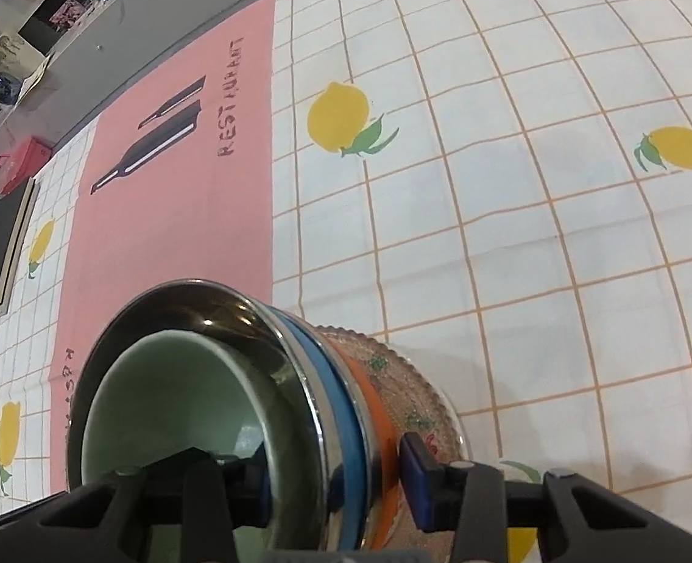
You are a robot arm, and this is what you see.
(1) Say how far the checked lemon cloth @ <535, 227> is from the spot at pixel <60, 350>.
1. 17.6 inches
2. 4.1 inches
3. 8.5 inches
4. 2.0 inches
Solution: 1. 17.6 inches
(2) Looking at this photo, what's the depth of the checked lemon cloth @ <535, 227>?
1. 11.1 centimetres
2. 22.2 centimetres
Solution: 2. 22.2 centimetres
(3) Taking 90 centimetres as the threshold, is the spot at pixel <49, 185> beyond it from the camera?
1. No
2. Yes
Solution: 1. No
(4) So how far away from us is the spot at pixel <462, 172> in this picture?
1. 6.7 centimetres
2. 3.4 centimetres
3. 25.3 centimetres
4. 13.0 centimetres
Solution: 3. 25.3 centimetres
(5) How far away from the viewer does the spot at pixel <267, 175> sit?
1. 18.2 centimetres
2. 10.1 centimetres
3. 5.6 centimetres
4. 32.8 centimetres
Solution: 4. 32.8 centimetres
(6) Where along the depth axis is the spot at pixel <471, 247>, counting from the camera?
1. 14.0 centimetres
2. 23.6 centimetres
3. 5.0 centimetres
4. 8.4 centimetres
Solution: 2. 23.6 centimetres
